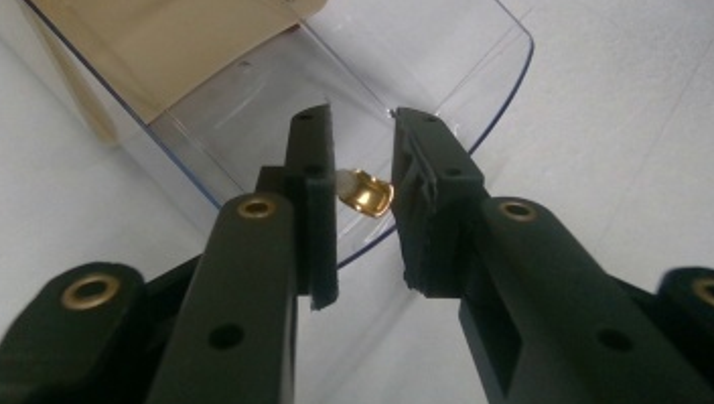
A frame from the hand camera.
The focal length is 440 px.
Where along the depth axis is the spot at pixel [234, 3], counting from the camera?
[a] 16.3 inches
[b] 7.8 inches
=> b
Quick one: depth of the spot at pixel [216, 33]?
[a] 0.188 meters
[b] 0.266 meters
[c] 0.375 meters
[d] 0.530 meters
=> a
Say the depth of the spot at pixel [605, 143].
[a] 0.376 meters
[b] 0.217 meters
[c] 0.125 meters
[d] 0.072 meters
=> b
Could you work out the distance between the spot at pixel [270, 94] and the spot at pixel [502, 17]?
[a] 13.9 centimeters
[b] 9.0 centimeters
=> a
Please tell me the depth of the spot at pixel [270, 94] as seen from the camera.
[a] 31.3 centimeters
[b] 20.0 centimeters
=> b
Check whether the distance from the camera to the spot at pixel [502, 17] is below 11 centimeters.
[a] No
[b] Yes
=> a
